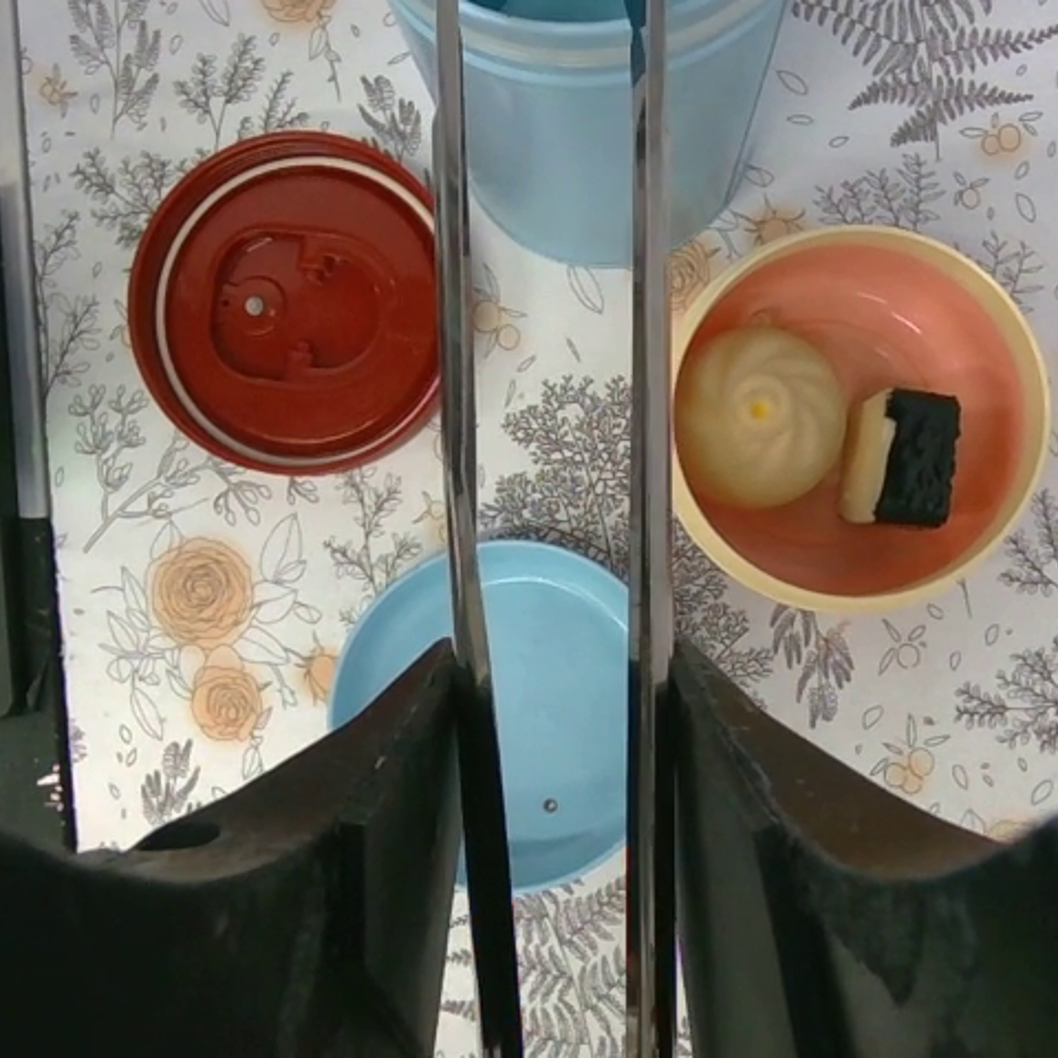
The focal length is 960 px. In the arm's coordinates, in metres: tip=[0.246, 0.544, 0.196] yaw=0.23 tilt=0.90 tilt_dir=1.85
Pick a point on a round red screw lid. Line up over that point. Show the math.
Round red screw lid: at (283, 265)
Where the gripper would land: (601, 606)
Offset right in the image ≈ -0.112 m
Offset up in the image ≈ 0.121 m
Image right, in the arm's axes = (cos(yaw), sin(yaw)) = (cos(0.23), sin(0.23)) = (0.974, 0.228)
Image up, in the arm's axes = (-sin(yaw), cos(yaw)) = (-0.228, 0.974)
Move = offset right × image right + offset up × image up = -0.112 × (0.974, 0.228) + 0.121 × (-0.228, 0.974) = (-0.137, 0.092) m
New position = tip + move = (0.246, 0.544) + (-0.137, 0.092) = (0.109, 0.636) m
Distance to move = √((-0.137)² + 0.092²) = 0.165 m
Lined up before moving (within 0.02 m)? 0.165 ≥ 0.02, so no
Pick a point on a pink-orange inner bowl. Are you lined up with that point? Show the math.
Pink-orange inner bowl: at (893, 320)
Where the gripper would land: (601, 606)
Offset right in the image ≈ 0.097 m
Offset up in the image ≈ 0.094 m
Image right, in the arm's axes = (cos(yaw), sin(yaw)) = (cos(0.23), sin(0.23)) = (0.974, 0.228)
Image up, in the arm's axes = (-sin(yaw), cos(yaw)) = (-0.228, 0.974)
Move = offset right × image right + offset up × image up = 0.097 × (0.974, 0.228) + 0.094 × (-0.228, 0.974) = (0.073, 0.114) m
New position = tip + move = (0.246, 0.544) + (0.073, 0.114) = (0.319, 0.658) m
Distance to move = √(0.073² + 0.114²) = 0.135 m
Lined up (within 0.02 m)? 0.135 ≥ 0.02, so no
